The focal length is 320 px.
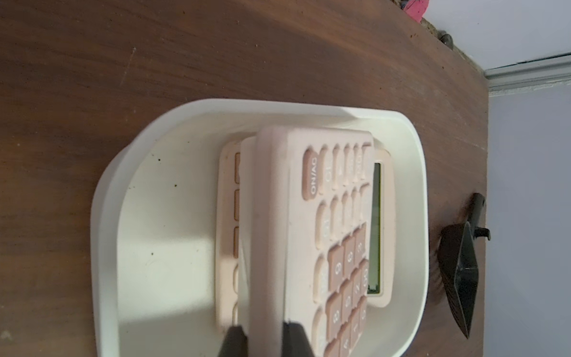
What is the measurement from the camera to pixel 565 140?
0.582m

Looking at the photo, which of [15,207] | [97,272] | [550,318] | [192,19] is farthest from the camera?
[550,318]

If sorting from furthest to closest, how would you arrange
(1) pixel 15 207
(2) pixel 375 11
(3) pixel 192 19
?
1. (2) pixel 375 11
2. (3) pixel 192 19
3. (1) pixel 15 207

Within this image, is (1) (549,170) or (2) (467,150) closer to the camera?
(2) (467,150)

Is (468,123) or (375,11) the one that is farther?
(468,123)

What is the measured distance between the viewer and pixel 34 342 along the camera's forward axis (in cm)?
14.1

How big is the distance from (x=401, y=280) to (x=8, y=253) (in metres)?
0.256

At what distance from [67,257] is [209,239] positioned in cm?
7.6

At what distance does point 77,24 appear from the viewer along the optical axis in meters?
0.146

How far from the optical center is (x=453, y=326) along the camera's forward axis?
50.7 centimetres

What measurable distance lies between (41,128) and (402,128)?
226 millimetres

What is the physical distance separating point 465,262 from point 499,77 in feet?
1.158

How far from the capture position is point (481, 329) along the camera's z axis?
0.599m

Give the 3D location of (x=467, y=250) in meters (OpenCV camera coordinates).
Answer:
(0.250, 0.092, 0.486)

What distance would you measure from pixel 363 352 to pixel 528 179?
0.541 metres

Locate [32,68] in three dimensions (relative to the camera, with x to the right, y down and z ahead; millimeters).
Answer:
(-115, -47, 134)

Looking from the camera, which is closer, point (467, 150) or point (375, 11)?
point (375, 11)

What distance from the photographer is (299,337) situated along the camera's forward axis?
0.259ft

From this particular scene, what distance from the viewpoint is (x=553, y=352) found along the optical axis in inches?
22.95

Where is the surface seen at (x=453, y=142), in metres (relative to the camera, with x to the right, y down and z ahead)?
(0.238, -0.050, 0.489)

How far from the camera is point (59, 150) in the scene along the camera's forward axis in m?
0.143

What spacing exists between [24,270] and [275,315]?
130 mm

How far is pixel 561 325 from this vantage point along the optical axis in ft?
1.894
